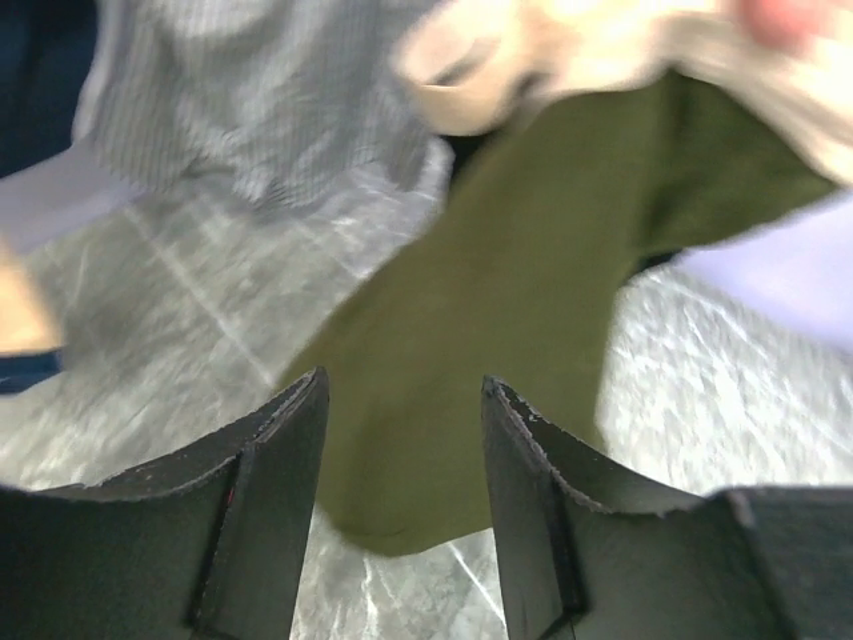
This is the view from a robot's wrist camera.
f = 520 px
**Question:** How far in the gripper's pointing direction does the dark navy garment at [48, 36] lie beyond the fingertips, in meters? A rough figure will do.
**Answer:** 0.22 m.

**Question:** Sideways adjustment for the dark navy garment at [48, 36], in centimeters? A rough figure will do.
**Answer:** Left: 21 cm.

